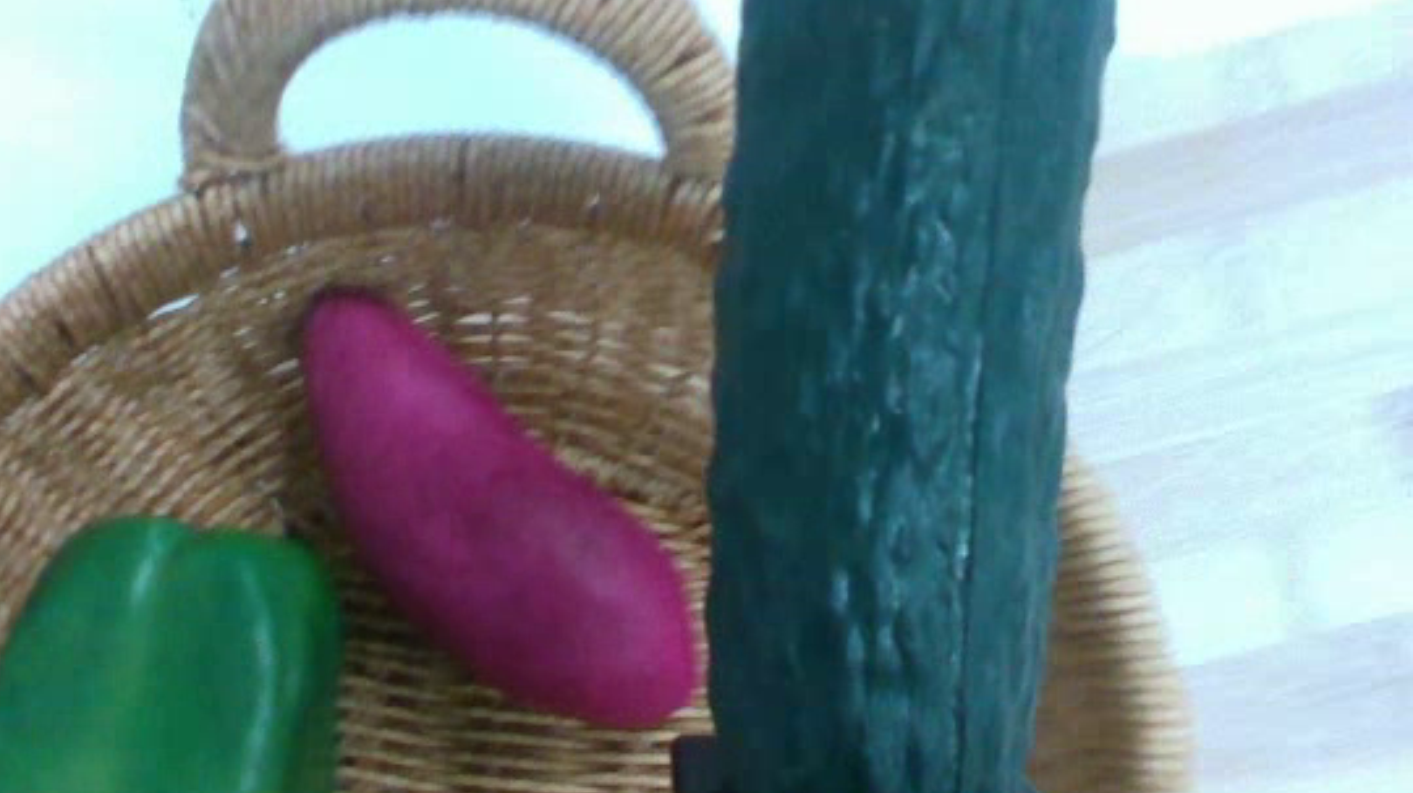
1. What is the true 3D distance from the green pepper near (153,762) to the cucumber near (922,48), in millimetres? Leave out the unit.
211
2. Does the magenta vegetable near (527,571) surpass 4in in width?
No.
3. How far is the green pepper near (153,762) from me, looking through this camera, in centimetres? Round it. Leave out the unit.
29
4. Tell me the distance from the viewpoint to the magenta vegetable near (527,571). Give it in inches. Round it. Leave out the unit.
12
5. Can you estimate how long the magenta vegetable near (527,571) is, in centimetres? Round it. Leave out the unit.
11
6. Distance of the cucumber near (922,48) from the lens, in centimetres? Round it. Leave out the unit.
13
